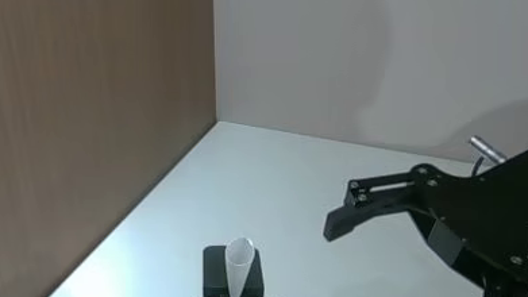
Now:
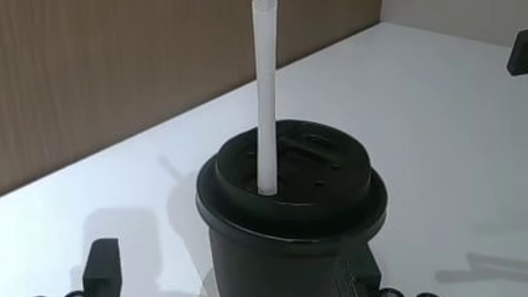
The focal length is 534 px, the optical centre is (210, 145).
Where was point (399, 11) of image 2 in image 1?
[231, 110]
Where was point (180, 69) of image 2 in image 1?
[54, 249]
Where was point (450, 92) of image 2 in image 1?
[287, 202]
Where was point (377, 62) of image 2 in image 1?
[223, 176]
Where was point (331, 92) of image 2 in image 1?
[190, 225]
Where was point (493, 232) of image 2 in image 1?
out of view
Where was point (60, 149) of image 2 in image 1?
out of view
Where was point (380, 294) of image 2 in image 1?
on the gripper
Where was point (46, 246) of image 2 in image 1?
out of view
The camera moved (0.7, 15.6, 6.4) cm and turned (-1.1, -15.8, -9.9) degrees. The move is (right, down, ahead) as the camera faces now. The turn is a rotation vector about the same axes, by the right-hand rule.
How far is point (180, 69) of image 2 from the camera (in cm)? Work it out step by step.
Match in image 1: (54, 249)
Lens distortion: small
Corrected for the turn = (54, 249) rotated by (1.1, 15.8, 9.9) degrees = (191, 219)
Disparity in y = 219 − 69 = 150 px
Pixels from centre = 219 − 145 = 74 px
Depth = (focal length × move down − pixels from centre × move ahead) ÷ disparity = (534 × 15.6 − 74 × 6.4) ÷ 150 = (8330.4 − 473.6) ÷ 150 = 7856.8 ÷ 150 = 52.4 cm
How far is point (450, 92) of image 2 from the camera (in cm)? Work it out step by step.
Match in image 1: (287, 202)
Lens distortion: small
Corrected for the turn = (287, 202) rotated by (1.1, 15.8, 9.9) degrees = (435, 223)
Disparity in y = 223 − 92 = 131 px
Pixels from centre = 223 − 145 = 78 px
Depth = (focal length × move down − pixels from centre × move ahead) ÷ disparity = (534 × 15.6 − 78 × 6.4) ÷ 131 = (8330.4 − 499.2) ÷ 131 = 7831.2 ÷ 131 = 59.8 cm
